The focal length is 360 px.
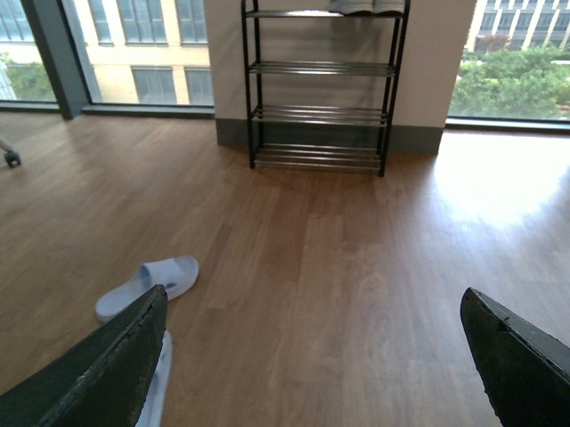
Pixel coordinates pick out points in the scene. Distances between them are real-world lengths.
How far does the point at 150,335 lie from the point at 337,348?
63.2cm

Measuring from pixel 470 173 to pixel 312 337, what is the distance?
0.956m

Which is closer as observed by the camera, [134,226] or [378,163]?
[134,226]

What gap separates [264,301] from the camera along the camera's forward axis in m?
0.762

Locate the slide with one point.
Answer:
(149, 286)

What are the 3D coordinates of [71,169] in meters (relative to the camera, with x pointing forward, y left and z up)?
(1.303, 0.791, 0.179)

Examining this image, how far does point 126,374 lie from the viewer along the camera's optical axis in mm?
76

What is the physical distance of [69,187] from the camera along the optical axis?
1183 mm

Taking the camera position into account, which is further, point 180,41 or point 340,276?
point 180,41

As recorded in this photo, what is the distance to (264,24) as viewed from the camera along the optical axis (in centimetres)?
125.3

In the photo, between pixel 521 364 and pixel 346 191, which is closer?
pixel 521 364

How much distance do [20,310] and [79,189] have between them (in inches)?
21.31

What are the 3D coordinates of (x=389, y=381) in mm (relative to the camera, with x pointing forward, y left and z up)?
(608, -180, -283)

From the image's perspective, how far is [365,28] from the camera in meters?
1.217

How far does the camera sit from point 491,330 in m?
0.086

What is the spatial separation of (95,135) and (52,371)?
1784mm

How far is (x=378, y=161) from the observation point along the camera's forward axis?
1.374 meters

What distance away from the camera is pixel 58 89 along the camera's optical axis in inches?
69.25
